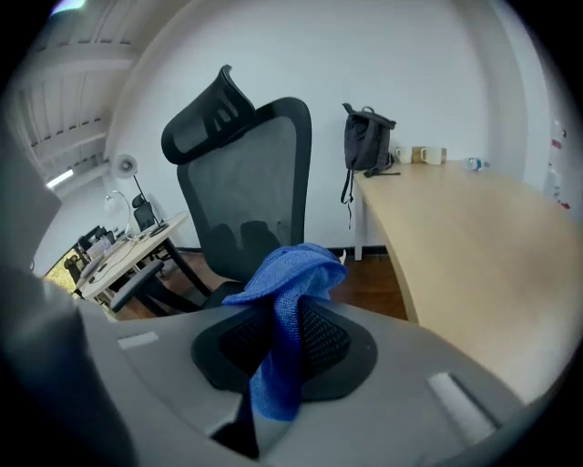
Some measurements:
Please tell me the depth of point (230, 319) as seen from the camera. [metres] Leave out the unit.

0.062

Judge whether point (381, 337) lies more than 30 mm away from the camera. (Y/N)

Y

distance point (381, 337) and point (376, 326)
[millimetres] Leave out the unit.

8

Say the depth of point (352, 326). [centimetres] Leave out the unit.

5.7

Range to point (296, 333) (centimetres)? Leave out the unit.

9.2

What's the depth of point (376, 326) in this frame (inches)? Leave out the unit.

2.1

